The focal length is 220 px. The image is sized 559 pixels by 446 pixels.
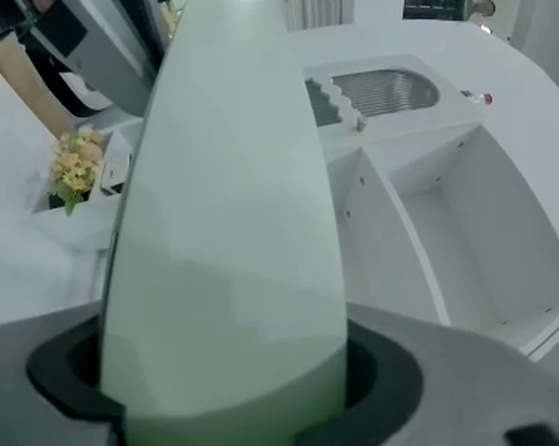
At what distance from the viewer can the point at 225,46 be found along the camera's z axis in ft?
0.280

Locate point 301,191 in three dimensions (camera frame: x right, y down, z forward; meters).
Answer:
(0.007, -0.010, 0.071)

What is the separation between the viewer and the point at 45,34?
0.037m

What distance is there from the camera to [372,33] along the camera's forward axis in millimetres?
1152

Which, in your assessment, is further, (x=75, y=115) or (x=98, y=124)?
(x=98, y=124)

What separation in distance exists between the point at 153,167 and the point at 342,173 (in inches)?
17.10

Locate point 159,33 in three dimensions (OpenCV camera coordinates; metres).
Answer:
(-0.062, -0.107, 0.086)

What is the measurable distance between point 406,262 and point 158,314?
0.364 m

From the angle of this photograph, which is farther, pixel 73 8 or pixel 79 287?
pixel 79 287

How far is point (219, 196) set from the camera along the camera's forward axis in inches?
2.53

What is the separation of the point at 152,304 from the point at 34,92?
3.149 ft

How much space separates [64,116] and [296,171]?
1.052m

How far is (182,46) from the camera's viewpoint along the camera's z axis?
8.0 centimetres

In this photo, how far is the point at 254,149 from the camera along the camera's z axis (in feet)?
0.236

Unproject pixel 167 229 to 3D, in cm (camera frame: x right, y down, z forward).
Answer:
(-3.1, 0.3, 5.8)

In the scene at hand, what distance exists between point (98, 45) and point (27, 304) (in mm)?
679

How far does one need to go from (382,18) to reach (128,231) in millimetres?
2125

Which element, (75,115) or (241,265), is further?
(75,115)

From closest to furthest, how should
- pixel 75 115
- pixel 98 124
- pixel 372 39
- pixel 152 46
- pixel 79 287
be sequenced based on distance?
pixel 152 46 → pixel 79 287 → pixel 75 115 → pixel 98 124 → pixel 372 39

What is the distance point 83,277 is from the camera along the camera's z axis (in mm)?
515

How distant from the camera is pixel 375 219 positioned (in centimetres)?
41.5

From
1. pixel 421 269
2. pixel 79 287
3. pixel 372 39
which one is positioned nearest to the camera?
pixel 421 269

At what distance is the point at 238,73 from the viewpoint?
0.083m
